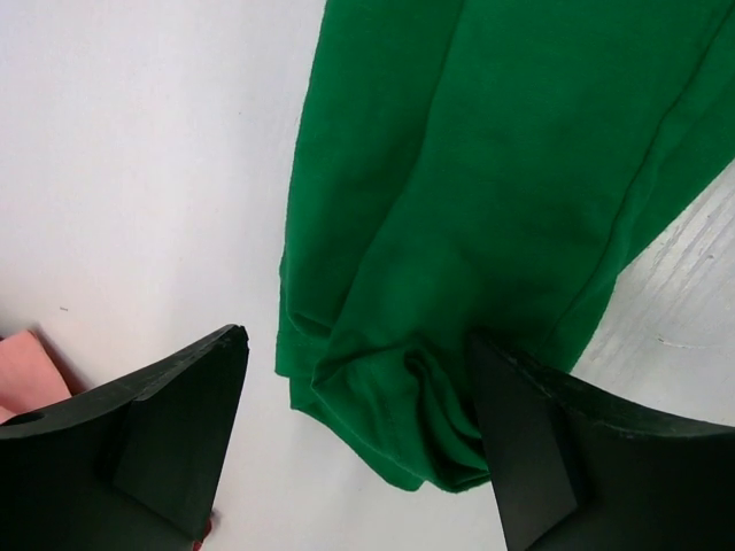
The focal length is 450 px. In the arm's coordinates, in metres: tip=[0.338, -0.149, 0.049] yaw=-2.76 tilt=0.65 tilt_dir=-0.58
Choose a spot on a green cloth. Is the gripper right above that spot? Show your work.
Green cloth: at (496, 149)
Going straight down, the gripper lands at: (358, 325)
Gap right in the picture: about 0.041 m
Gap up in the picture: about 0.058 m
Picture right, in the arm's axes = (cos(yaw), sin(yaw)) = (cos(-2.76), sin(-2.76)) = (-0.928, -0.372)
Picture up, in the arm's axes = (-sin(yaw), cos(yaw)) = (0.372, -0.928)
Move = gap right * picture right + gap up * picture up = 0.041 * (-0.928, -0.372) + 0.058 * (0.372, -0.928) = (-0.016, -0.069) m
Goal = tip + move = (0.338, -0.149) + (-0.016, -0.069) = (0.322, -0.218) m
Distance to move = sqrt((-0.016)^2 + (-0.069)^2) = 0.071 m
Lined up (within 0.02 m)? 0.071 >= 0.02, so no
